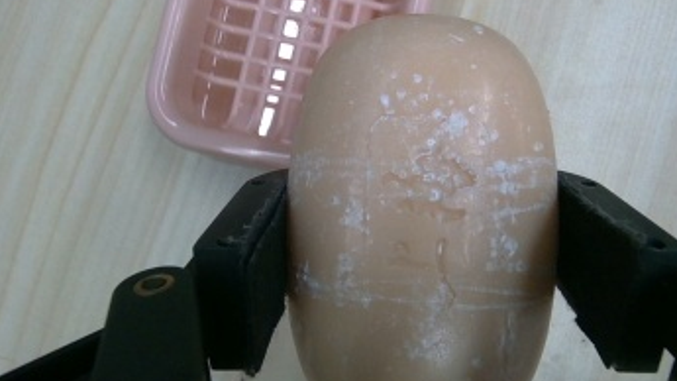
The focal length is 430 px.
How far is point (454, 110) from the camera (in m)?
0.076
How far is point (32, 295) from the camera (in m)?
0.168
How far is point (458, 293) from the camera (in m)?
0.074
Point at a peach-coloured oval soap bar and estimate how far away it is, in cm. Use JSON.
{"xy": [422, 177], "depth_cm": 7.4}
